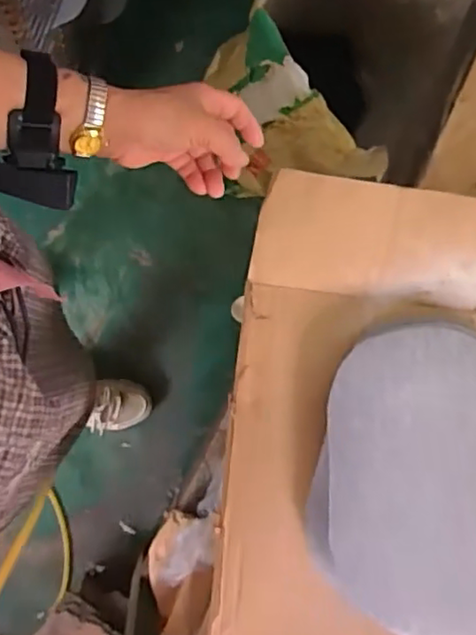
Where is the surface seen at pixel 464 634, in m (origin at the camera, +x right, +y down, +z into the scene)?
(0.187, 0.258, 0.610)

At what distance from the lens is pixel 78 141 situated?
0.407m

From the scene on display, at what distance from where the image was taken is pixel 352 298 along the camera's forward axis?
2.139 ft

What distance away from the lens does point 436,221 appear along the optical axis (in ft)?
2.043

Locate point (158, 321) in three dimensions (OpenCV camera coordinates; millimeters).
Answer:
(-179, -5, 1326)

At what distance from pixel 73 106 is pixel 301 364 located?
366 millimetres

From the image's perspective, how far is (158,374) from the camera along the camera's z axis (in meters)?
1.328

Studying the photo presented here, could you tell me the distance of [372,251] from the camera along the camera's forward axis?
0.633 metres

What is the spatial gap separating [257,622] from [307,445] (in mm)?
162

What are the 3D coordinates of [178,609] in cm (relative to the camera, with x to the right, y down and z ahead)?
(-10.2, 42.6, 102.1)

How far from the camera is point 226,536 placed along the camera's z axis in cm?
59.8

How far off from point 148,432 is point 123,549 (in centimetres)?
23.3

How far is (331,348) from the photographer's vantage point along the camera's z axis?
0.663 m

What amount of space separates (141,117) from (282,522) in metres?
0.420

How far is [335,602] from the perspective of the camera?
0.641m

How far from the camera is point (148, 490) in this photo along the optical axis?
133.9cm

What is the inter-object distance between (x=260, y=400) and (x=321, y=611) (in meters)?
0.193
